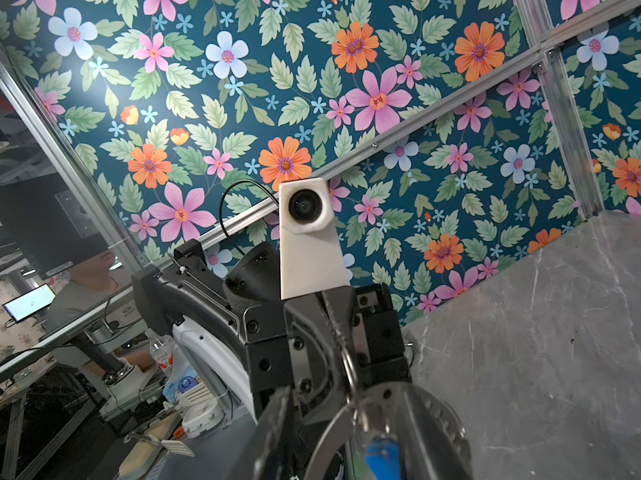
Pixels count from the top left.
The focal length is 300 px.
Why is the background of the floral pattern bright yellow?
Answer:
The background of the floral pattern is not yellow; it is dark teal blue.
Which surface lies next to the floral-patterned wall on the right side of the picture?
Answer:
A grey, marble-patterned surface lies next to the floral-patterned wall.
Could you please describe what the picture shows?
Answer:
The picture shows a black and white robotic arm with a camera mounted on it, in front of a floral-patterned backdrop with metal framing, beside a grey marble-patterned surface and a cluttered work area.
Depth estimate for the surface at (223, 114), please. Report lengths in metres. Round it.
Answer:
0.67 metres.
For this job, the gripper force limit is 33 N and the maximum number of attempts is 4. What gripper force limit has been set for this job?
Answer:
The gripper force limit for this job is 33 N.
